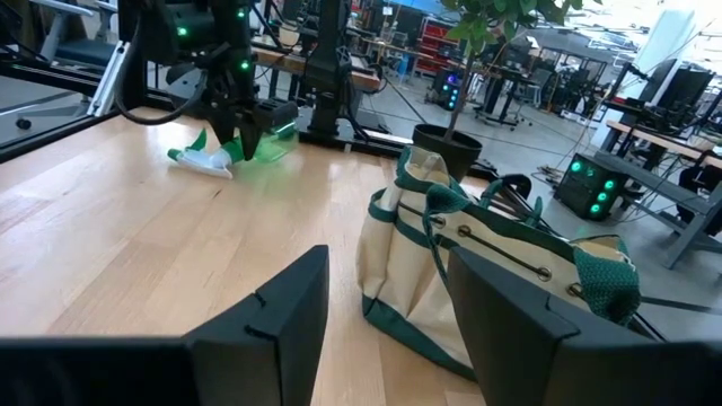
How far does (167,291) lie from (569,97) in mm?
5430

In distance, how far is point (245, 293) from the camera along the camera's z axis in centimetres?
31.4

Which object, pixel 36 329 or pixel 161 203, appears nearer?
pixel 36 329

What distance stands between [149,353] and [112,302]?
29.6 cm

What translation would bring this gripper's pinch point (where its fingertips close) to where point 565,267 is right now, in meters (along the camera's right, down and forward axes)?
(0.120, 0.023, 0.121)

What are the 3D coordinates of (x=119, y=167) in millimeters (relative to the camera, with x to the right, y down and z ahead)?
(-302, -43, 458)

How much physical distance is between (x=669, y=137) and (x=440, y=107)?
3.237 m

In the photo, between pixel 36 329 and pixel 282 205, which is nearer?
pixel 36 329

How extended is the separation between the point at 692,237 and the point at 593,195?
0.719 meters

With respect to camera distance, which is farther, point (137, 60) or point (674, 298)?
point (674, 298)

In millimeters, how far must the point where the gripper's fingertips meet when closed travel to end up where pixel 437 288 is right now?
183

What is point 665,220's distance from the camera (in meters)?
2.948

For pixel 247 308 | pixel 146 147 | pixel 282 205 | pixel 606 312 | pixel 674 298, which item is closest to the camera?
pixel 247 308

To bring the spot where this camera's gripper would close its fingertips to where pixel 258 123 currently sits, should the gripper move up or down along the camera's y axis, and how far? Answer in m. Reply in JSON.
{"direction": "up", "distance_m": 0.120}

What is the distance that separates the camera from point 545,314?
0.067 m

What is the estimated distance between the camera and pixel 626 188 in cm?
324.9

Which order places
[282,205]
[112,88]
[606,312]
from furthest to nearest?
[112,88] > [282,205] > [606,312]

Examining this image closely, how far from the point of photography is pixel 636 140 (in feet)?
11.074

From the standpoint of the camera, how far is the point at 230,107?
47.2 cm

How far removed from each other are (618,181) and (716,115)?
1.045 metres

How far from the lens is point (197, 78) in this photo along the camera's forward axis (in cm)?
49.2

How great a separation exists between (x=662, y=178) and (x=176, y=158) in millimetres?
3561

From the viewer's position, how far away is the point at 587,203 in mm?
3208

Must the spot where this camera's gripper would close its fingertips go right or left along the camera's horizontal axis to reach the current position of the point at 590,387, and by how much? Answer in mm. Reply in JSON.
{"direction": "right", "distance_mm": 22}

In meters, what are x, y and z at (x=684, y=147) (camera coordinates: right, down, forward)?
(2.364, -0.397, 2.638)

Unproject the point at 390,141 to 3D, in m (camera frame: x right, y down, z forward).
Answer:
(0.069, -0.131, 0.796)

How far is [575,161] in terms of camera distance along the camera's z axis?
3.420m
